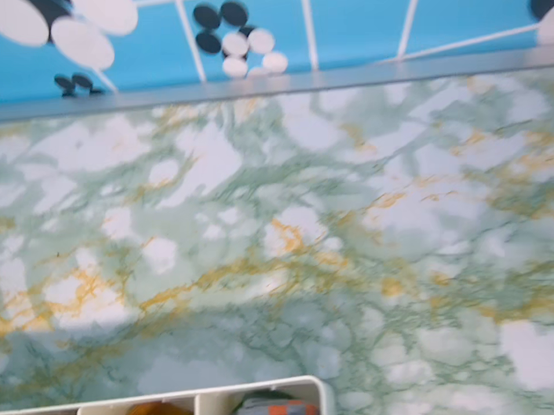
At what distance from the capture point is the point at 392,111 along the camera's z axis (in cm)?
34.1

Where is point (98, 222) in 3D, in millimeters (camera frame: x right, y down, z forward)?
(-162, 14, 366)

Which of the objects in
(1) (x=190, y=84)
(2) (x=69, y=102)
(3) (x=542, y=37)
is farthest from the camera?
(2) (x=69, y=102)

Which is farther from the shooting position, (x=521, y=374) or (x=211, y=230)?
(x=211, y=230)

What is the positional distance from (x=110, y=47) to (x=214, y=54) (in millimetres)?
104

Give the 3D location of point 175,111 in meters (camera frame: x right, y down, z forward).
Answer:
(-0.098, -0.088, 0.401)

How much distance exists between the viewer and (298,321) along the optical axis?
28.4cm

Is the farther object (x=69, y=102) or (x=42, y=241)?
(x=69, y=102)

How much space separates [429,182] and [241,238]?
157mm

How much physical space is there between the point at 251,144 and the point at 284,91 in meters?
0.07

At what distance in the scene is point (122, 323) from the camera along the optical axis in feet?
1.04

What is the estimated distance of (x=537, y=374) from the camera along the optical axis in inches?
9.17

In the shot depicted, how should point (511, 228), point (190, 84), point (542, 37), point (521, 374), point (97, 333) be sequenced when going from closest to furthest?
1. point (521, 374)
2. point (511, 228)
3. point (97, 333)
4. point (542, 37)
5. point (190, 84)

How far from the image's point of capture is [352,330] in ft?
0.89

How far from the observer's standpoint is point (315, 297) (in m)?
0.29

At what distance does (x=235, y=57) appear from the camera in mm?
405

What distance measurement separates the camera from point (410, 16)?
35.0 centimetres

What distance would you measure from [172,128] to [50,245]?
151 mm

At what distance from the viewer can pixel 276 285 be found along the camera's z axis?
0.30 metres

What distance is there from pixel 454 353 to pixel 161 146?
304mm

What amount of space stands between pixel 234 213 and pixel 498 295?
0.694 ft

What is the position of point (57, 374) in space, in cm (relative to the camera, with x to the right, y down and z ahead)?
(-17.5, 12.7, 31.3)

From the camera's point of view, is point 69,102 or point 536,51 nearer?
point 536,51
